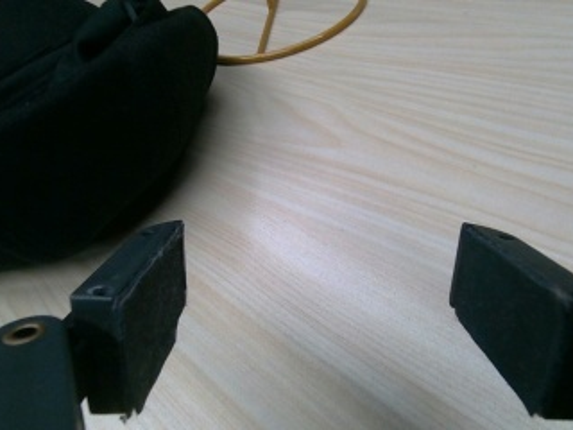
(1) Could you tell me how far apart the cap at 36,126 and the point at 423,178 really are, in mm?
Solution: That's roughly 168 mm.
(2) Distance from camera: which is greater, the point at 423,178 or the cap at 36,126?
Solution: The point at 423,178 is the more distant one.
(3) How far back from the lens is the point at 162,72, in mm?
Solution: Maybe 178 mm.
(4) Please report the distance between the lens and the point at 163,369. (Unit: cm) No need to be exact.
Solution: Approximately 16 cm.
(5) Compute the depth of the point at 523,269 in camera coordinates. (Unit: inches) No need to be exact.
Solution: Around 3 in.
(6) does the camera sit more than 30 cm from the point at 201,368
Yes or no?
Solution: No.
